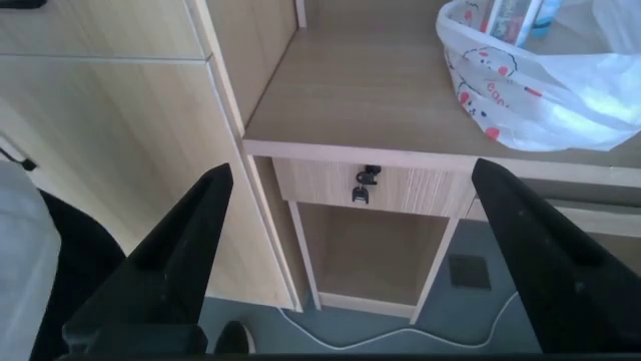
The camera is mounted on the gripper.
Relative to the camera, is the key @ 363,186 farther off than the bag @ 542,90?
Yep.
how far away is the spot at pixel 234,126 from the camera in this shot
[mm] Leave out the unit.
430
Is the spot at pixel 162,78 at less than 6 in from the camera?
Nope.
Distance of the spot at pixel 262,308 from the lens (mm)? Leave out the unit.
951
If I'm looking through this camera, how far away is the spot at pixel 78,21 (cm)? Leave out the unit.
34.4
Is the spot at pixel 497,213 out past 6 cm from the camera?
Yep.
